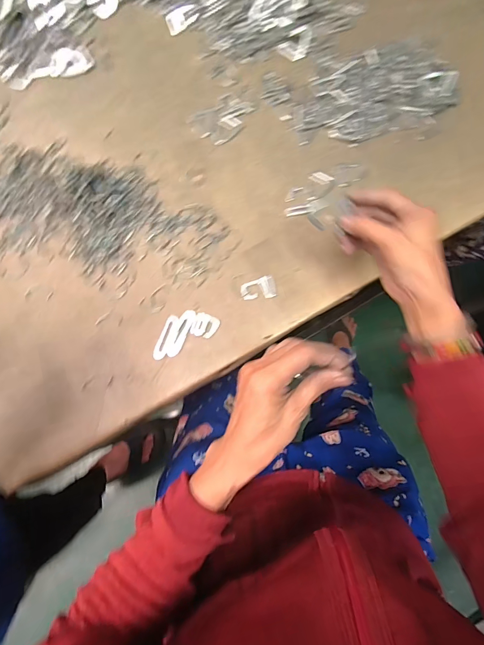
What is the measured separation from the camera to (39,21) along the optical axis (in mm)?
551

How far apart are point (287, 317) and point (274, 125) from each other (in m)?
0.292

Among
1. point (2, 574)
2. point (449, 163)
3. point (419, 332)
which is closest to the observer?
point (419, 332)

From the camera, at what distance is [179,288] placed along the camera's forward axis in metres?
0.455

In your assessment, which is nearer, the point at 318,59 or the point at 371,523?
the point at 371,523

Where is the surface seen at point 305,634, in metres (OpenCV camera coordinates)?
(0.038, 0.187, 0.206)

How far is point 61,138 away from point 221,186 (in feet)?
0.826

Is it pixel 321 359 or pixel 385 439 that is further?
pixel 385 439

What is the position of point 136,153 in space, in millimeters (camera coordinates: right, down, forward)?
(-153, -247, 501)

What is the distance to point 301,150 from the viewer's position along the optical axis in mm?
501

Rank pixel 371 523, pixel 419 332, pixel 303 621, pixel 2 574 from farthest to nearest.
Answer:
pixel 2 574, pixel 371 523, pixel 419 332, pixel 303 621

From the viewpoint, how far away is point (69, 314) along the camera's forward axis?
17.52 inches

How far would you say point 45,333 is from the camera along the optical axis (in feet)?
1.437

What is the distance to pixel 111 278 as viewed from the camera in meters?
0.459

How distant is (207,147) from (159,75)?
160 millimetres

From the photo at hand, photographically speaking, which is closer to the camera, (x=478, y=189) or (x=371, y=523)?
(x=371, y=523)

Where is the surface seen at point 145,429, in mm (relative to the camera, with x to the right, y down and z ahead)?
(-327, 365, 1167)

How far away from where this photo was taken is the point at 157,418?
1173 millimetres

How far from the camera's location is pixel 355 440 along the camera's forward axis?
0.553 m

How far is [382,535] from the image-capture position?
1.185 feet

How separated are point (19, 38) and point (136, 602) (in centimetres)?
76.7

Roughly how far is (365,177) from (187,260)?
28.0 cm

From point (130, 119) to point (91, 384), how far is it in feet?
1.302
